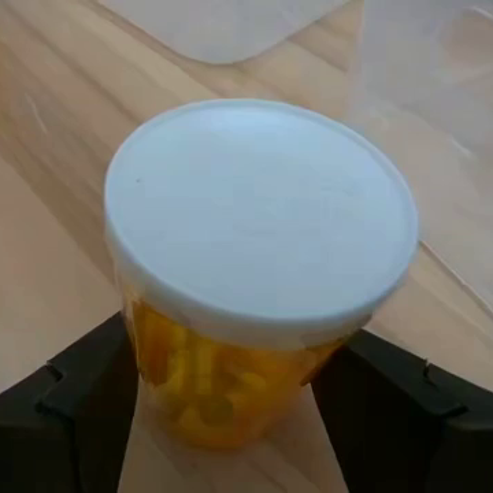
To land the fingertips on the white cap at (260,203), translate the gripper 0.000 m right, 0.040 m up and 0.034 m back.
